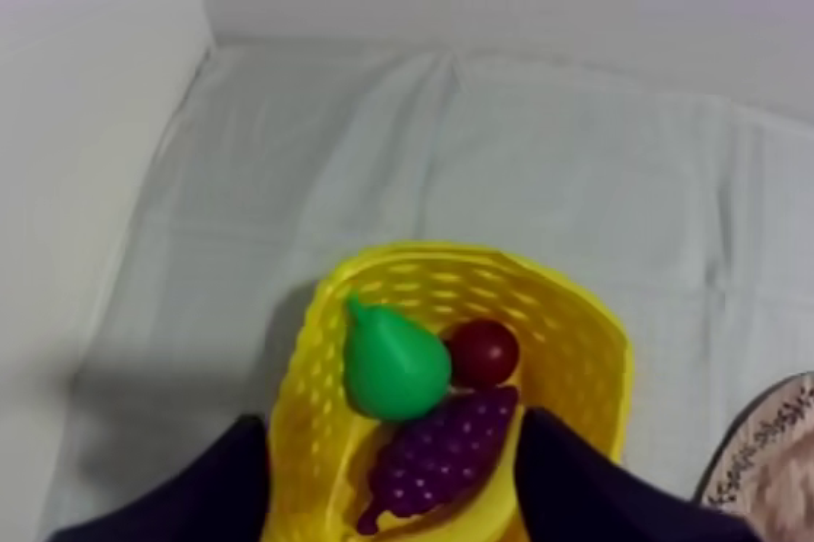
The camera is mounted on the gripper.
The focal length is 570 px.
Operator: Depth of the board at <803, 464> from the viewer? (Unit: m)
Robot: 0.336
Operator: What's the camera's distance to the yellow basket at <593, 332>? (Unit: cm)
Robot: 31.1
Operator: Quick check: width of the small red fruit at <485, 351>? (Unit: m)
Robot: 0.046
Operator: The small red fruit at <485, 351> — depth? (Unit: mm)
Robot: 362
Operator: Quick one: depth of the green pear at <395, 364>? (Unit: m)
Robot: 0.336
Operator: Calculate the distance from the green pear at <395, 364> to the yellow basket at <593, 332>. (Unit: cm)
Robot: 11.9
